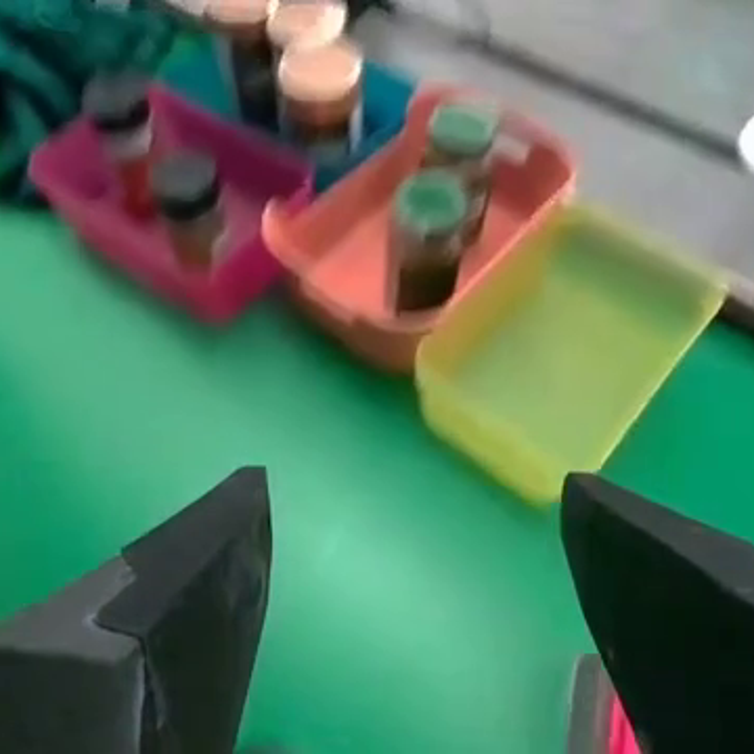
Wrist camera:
If the gripper visits the green-lidded spice jar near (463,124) and then comes home, is the outward part of the trip rightward as seen from the wrist camera?
=> yes
To centre the cap near (185,174) in the shot, which way should the camera pan, left or right?
=> left
Suppose this picture is shown in an ordinary, unmirrored preview. Does the cap near (185,174) appear on the right or left side of the green-lidded spice jar?
=> left
